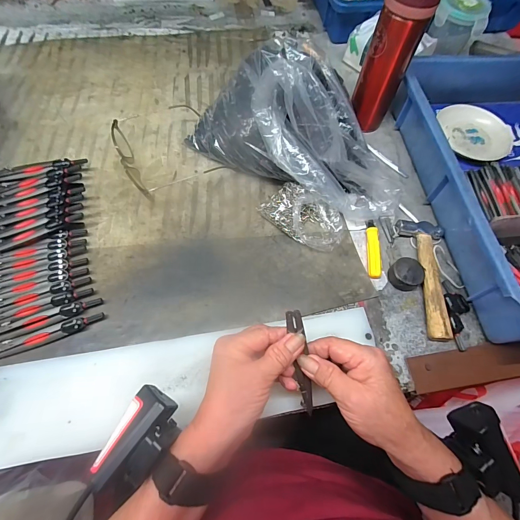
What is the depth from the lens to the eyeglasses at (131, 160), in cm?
44.7
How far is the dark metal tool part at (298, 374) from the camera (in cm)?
28.4
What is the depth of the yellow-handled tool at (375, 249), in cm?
40.5
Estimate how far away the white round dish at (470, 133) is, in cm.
49.9
